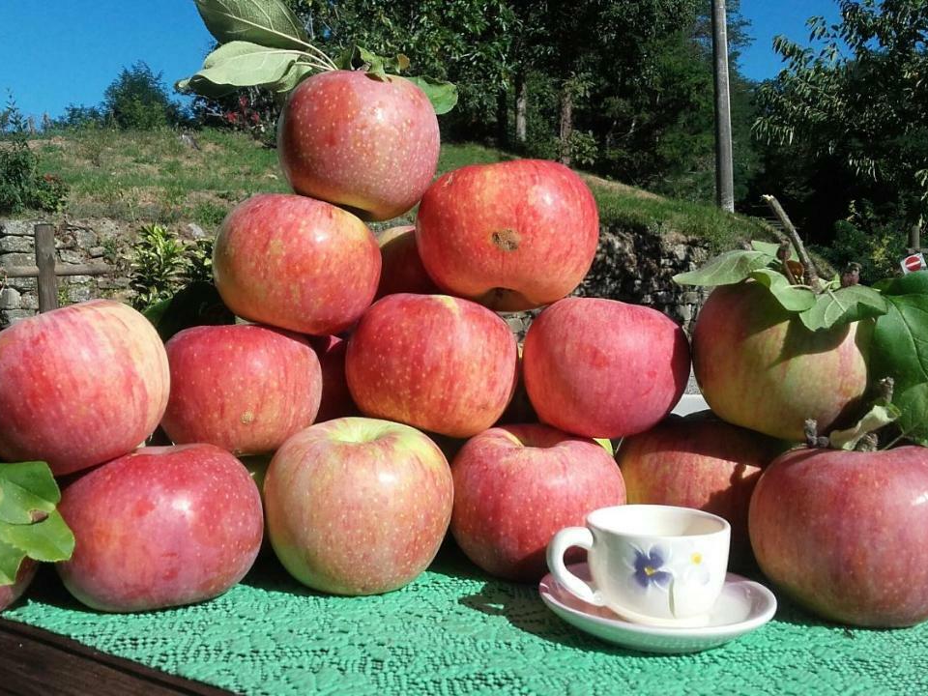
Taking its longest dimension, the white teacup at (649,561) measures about 3.4 inches.
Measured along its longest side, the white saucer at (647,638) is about 4.2 inches.
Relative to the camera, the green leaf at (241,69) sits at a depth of 28.4 inches.
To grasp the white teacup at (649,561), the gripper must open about 2.2 inches.
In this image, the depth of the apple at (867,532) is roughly 20.7 inches.
